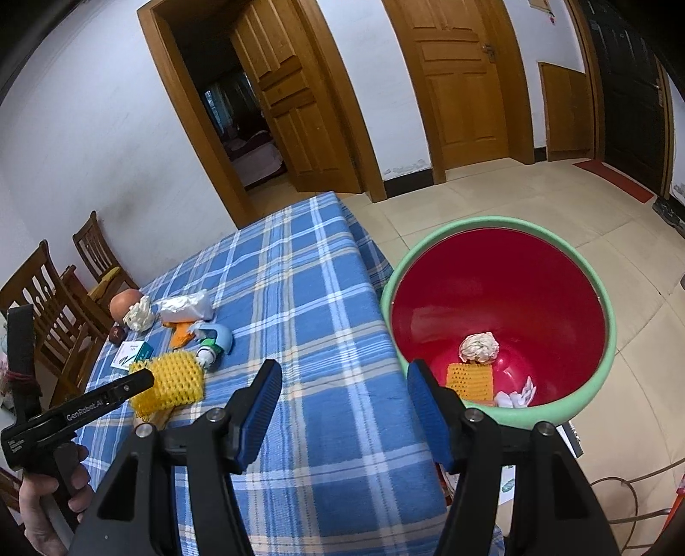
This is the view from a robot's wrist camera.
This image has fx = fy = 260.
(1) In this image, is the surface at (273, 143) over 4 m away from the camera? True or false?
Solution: False
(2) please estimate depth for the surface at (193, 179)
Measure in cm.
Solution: About 131 cm
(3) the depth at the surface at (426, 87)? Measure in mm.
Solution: About 1151 mm
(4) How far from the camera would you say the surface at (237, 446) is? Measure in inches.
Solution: About 3 in
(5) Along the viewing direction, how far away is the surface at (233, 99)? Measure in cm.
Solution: About 288 cm
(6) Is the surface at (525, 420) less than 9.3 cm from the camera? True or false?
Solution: False
